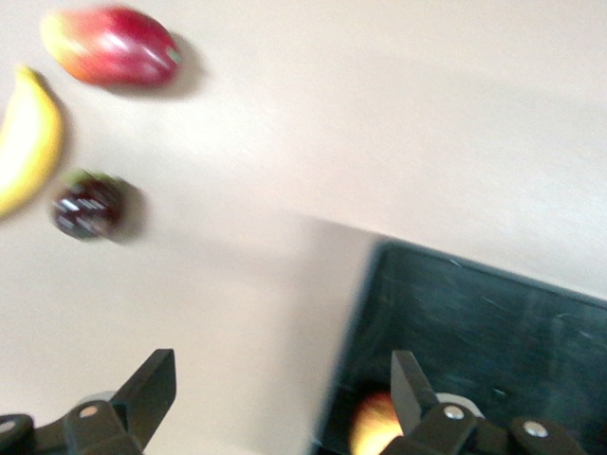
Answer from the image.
In camera coordinates, the spot at pixel 42,49 has a depth of 0.359 meters.
Between the spot at pixel 377,52 and the spot at pixel 98,266, the more distant from the lens is the spot at pixel 98,266.
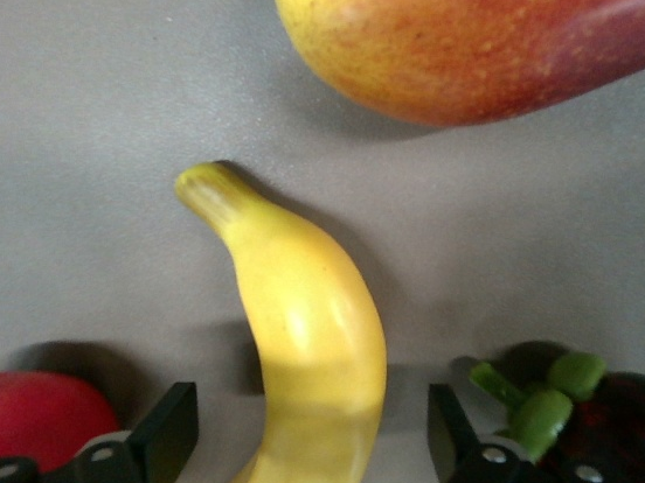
In camera coordinates, the spot at pixel 539,420 has a depth of 0.126 meters.
Between the spot at pixel 325,113 and the spot at pixel 421,61, the more distant from the lens is the spot at pixel 325,113.
